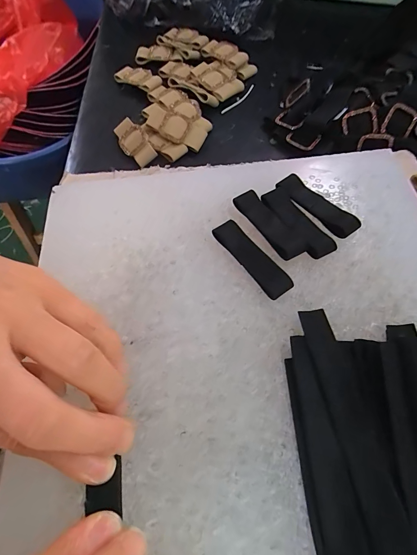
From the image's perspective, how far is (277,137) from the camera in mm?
309

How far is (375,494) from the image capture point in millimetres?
125

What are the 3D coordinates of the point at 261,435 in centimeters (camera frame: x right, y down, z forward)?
(2.5, 7.5, 14.7)

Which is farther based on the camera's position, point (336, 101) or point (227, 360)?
point (336, 101)

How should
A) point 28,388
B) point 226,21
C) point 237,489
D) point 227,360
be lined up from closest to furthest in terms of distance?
point 28,388 → point 237,489 → point 227,360 → point 226,21

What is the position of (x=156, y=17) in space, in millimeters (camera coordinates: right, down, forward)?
(-70, -347, 413)

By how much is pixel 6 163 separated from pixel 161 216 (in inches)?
12.45

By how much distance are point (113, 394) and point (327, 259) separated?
142mm

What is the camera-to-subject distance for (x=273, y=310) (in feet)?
0.58

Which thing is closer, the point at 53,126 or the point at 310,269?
the point at 310,269

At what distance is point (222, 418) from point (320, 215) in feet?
0.45

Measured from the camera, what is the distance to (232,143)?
1.053ft

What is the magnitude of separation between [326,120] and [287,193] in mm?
127

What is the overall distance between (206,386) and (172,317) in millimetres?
42

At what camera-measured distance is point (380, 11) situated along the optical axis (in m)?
0.48

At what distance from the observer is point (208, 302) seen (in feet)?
0.59

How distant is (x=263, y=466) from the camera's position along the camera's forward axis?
140mm

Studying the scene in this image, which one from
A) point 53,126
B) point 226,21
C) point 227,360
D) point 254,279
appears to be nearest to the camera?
point 227,360

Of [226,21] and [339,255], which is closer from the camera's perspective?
[339,255]

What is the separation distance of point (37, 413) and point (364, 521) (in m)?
0.13

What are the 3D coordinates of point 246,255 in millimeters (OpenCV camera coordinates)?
(23, -13, 189)

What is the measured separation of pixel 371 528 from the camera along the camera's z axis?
0.399ft

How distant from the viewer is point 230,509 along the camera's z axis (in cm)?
13.4
